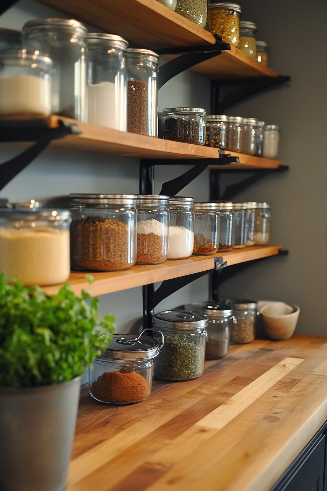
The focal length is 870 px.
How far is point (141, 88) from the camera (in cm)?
194.5
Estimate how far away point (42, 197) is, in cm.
194.1
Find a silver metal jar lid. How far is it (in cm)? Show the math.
Location: (180, 319)
Opposite edges: (153, 318), (207, 321)
Apparent span = √((207 − 153)² + (321 − 318)²) = 54 px
Real span ≈ 13.8 cm
Distance from the camera = focal length × real span / apparent span = 870 × 13.8 / 54 = 222.3 cm
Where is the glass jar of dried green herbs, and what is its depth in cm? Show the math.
Location: (181, 345)
Opposite edges: (178, 379), (183, 310)
Apparent span = √((183 − 178)² + (379 − 310)²) = 69 px
Real span ≈ 17.6 cm
Distance from the camera = focal length × real span / apparent span = 870 × 17.6 / 69 = 221.9 cm
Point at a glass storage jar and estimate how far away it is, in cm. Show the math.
Location: (64, 61)
Opposite edges: (49, 18), (81, 121)
Apparent span = √((81 − 49)² + (121 − 18)²) = 108 px
Real span ≈ 20.8 cm
Distance from the camera = focal length × real span / apparent span = 870 × 20.8 / 108 = 167.6 cm
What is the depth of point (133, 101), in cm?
192.9
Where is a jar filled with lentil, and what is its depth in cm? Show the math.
Location: (142, 92)
Opposite edges: (141, 50), (143, 133)
Apparent span = √((143 − 141)² + (133 − 50)²) = 83 px
Real span ≈ 18.7 cm
Distance from the camera = focal length × real span / apparent span = 870 × 18.7 / 83 = 196.0 cm
